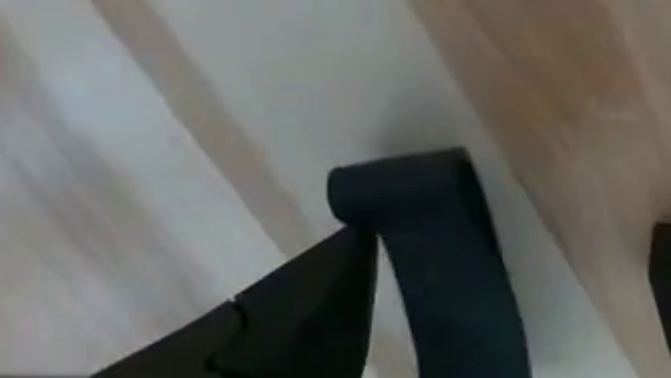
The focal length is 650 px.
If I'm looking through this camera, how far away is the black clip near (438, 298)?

4.1 inches

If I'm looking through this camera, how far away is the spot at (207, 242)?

4.8 inches

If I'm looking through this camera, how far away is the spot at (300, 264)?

3.5 inches

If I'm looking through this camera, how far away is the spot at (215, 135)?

4.4 inches

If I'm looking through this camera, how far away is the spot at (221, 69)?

4.1 inches

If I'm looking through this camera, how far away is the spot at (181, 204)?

4.7 inches

